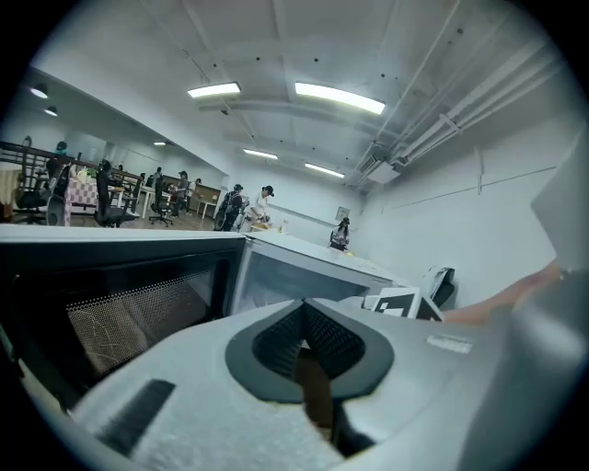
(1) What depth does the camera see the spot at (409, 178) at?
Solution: Depth: 8.4 feet.
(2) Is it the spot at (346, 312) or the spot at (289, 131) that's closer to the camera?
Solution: The spot at (346, 312) is closer to the camera.
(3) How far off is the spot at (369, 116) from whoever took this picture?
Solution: About 6.6 feet.
